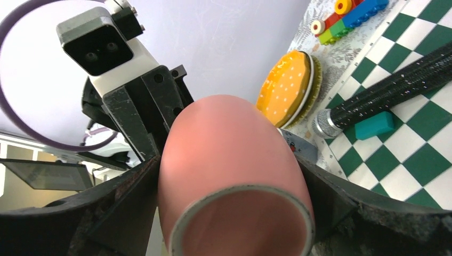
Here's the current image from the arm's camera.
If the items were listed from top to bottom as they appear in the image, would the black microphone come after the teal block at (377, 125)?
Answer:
No.
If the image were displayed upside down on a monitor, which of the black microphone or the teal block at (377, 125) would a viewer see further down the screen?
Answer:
The black microphone.
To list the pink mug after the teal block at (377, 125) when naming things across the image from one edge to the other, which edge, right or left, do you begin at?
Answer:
Right.
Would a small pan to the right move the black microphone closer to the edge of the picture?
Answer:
No.
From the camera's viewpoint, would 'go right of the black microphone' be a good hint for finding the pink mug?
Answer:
No.
